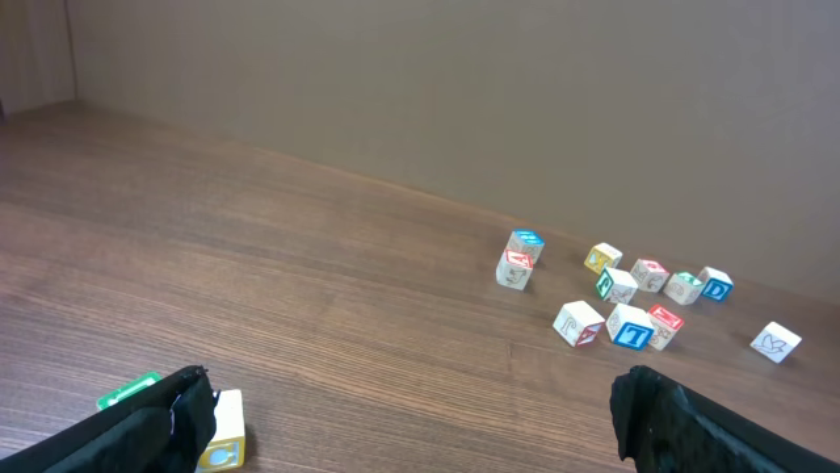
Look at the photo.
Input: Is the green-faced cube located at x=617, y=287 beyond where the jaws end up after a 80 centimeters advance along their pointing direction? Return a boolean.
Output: False
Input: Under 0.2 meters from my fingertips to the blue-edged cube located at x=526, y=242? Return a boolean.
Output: False
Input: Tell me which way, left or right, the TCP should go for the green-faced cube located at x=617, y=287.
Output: Right
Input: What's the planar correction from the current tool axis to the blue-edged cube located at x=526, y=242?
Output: Right 12.3 centimeters, down 15.1 centimeters
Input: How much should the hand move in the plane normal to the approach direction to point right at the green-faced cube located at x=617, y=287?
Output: Right 22.0 centimeters, down 18.7 centimeters
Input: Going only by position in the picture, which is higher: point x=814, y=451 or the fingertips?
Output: The fingertips
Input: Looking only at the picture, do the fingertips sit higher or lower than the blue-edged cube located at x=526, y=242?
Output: Lower
